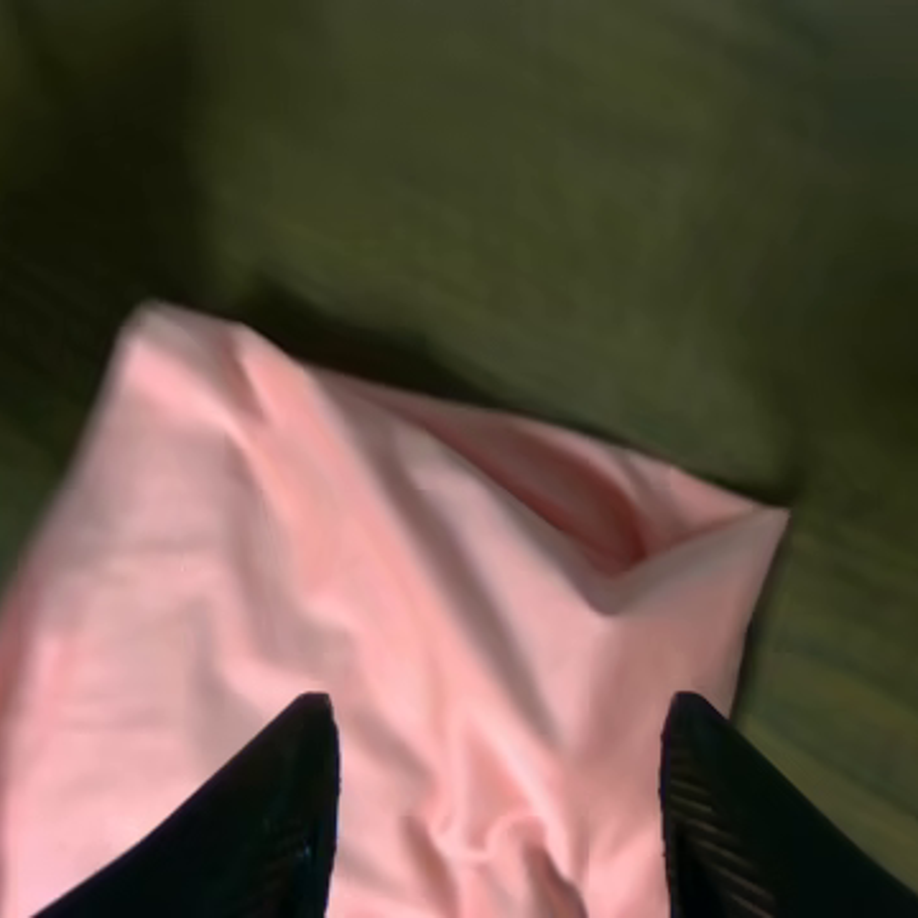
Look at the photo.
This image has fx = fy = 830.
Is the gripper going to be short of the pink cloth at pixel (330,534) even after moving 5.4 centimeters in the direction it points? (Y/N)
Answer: Y.
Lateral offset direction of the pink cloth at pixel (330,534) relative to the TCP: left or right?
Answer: Left.
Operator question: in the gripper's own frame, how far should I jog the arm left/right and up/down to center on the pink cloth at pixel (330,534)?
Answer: Left 4.5 centimeters, then down 3.7 centimeters.
